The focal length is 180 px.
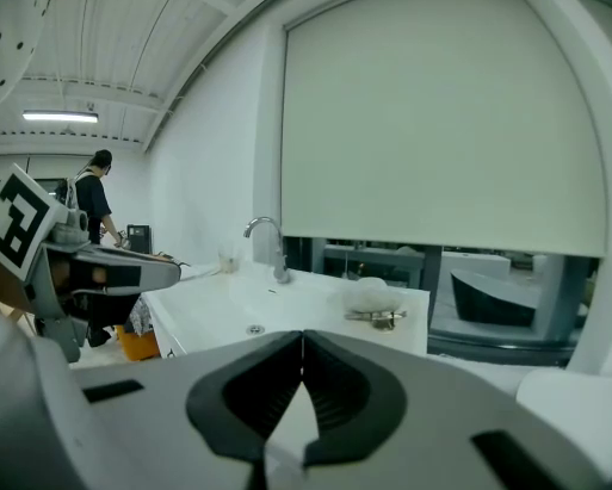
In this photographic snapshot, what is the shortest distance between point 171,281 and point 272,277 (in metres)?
0.600

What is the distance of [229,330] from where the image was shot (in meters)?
0.499

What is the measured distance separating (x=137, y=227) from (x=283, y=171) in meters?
3.129

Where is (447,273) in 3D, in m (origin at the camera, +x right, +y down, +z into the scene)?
(1.119, 0.234, 1.203)

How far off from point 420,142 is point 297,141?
60.3 centimetres

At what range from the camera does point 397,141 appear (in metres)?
0.601

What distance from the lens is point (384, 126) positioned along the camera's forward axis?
0.620m

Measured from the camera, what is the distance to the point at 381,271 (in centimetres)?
124.7

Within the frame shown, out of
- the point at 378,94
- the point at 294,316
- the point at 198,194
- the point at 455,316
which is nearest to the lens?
the point at 294,316

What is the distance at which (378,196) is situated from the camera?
0.676 metres

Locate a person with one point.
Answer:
(100,190)

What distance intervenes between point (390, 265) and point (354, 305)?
892 millimetres

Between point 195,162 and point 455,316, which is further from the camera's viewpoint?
point 195,162

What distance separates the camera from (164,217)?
191.3 centimetres

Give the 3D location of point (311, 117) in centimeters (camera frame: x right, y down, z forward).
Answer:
(3.2, -66.3, 81.2)

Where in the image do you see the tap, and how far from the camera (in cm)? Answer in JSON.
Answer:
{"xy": [282, 273], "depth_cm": 65.7}

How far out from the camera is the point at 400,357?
6.9 centimetres

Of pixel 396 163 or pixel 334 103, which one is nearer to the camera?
pixel 396 163

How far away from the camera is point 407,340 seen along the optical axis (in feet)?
1.091
